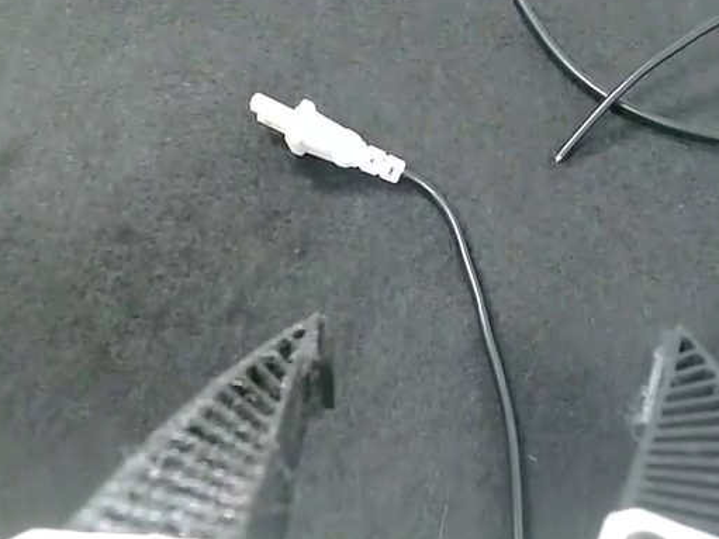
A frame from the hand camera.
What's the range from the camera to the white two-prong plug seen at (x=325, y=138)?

I'd estimate 0.204 m.

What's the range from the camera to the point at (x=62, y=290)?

I'd estimate 0.211 m.

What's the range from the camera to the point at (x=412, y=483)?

I'd estimate 0.179 m.

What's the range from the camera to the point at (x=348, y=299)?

I'd estimate 0.201 m.

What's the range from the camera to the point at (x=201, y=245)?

I'd estimate 0.213 m.

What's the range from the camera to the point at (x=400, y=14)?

I'd estimate 0.243 m.

